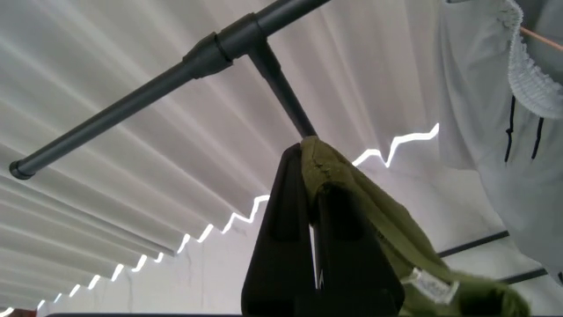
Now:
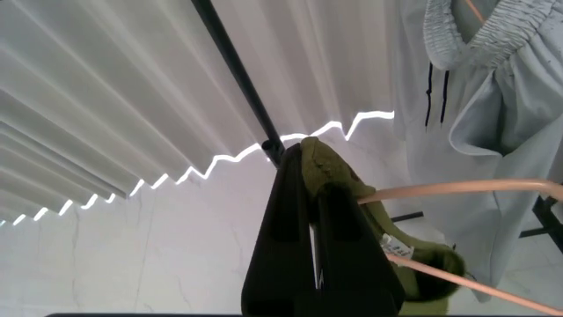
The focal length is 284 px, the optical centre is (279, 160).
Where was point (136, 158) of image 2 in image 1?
[181, 216]
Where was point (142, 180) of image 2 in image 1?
[187, 235]
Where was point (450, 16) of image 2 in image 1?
[530, 60]
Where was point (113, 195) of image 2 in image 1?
[161, 253]
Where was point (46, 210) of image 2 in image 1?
[98, 278]
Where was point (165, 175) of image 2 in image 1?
[210, 226]
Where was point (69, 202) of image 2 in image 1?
[120, 266]
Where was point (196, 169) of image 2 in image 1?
[240, 214]
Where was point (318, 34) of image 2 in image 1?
[349, 72]
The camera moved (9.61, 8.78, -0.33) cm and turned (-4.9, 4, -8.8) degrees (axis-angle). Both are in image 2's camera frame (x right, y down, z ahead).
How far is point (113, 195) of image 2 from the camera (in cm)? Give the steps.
Same point in image 1: (161, 253)
Lens distortion: small
Without the rotation = (161, 253) rotated by (4.9, -4, 8.8) degrees = (129, 209)
Parallax in x = 129 − 113 = 16 px
Pixels from centre = 129 − 279 = -150 px
Depth = (focal length × move right − pixels from centre × move ahead) / parallax = (284 × 9.61 − (-150) × (-0.33)) / 16 = (2729.24 − 49.5) / 16 = 2679.74 / 16 = 167.5 cm
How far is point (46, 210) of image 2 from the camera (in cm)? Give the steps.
Same point in image 1: (98, 278)
Lens distortion: small
Without the rotation = (98, 278) rotated by (4.9, -4, 8.8) degrees = (60, 225)
Parallax in y = 225 − 210 = 15 px
Pixels from centre = 225 − 160 = 65 px
Depth = (focal length × move down − pixels from centre × move ahead) / parallax = (284 × 8.78 − 65 × (-0.33)) / 15 = (2493.52 − (-21.45)) / 15 = 2514.97 / 15 = 167.7 cm
